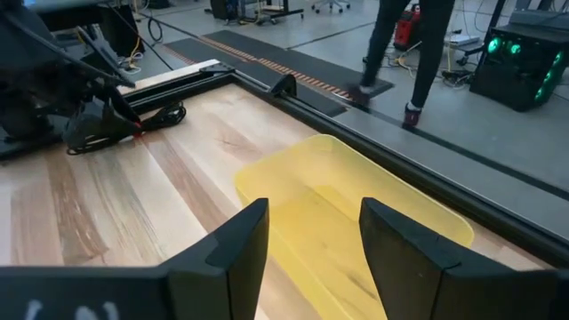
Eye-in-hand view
Operator: How far does the hand have to reach forward to get level with the yellow tray near <315, 179> in centimeters?
Robot: 23.1 cm
